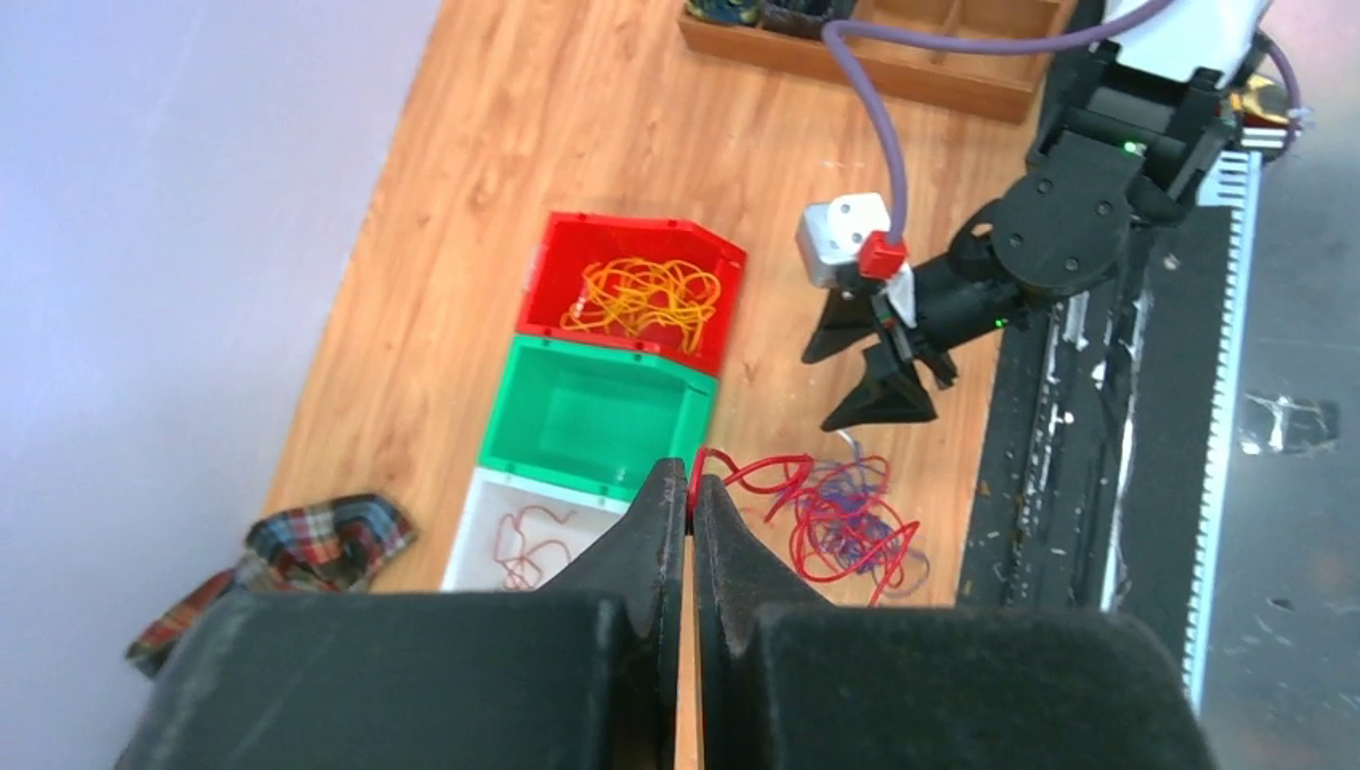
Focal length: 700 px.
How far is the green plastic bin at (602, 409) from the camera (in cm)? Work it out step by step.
Physical size ≈ 18.1 cm
Opposite edges: (499, 392), (699, 445)
Size in pixels = √((699 − 499)² + (445 − 392)²) = 207 px
Depth = focal length × physical size / size in pixels = 700 × 18.1 / 207 = 61.2 cm
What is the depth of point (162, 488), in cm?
64.9
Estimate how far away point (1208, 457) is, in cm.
50.8
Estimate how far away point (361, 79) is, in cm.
77.4
